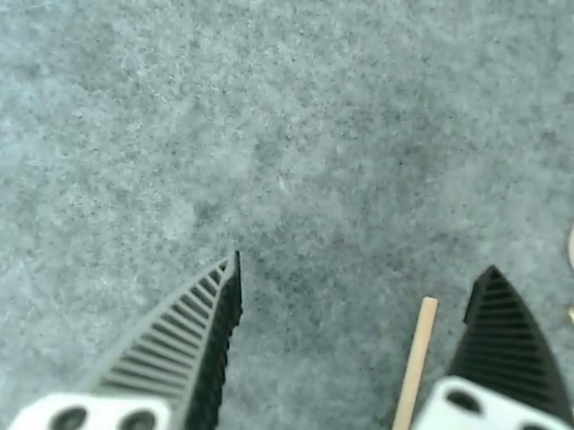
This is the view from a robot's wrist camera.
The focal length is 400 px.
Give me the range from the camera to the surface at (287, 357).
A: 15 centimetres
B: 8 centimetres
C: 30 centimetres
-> A
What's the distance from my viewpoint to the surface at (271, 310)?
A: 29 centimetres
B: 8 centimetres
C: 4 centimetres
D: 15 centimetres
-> D
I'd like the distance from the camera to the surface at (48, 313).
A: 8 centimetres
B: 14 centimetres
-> B
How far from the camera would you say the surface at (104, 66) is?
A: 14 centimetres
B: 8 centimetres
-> A
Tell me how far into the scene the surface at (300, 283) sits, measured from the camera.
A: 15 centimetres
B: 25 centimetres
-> A
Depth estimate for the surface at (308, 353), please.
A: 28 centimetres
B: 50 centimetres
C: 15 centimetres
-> C
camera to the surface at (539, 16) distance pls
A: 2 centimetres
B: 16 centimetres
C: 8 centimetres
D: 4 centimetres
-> B
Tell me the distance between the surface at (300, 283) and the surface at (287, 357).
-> 3 centimetres
